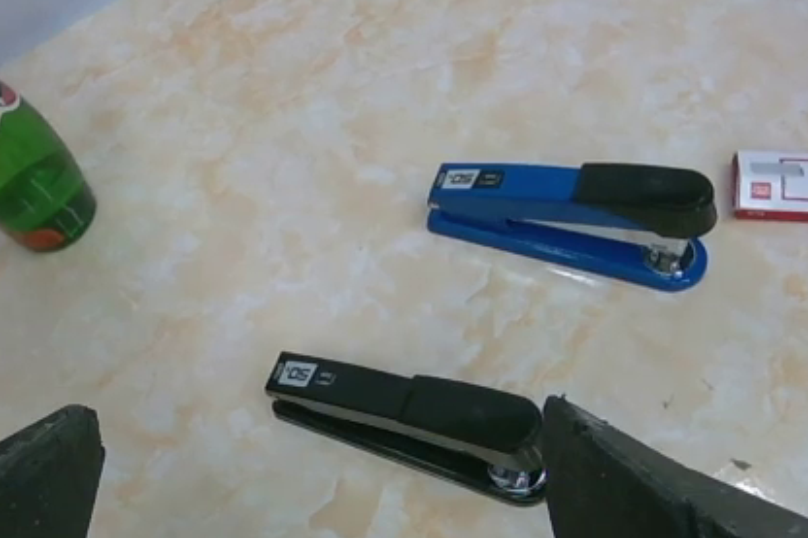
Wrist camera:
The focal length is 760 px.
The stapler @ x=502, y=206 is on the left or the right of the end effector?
Right

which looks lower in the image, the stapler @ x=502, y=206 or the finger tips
The finger tips

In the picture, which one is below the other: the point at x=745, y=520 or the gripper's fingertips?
The point at x=745, y=520

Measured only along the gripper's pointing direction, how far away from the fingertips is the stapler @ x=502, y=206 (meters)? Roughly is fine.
0.23 m

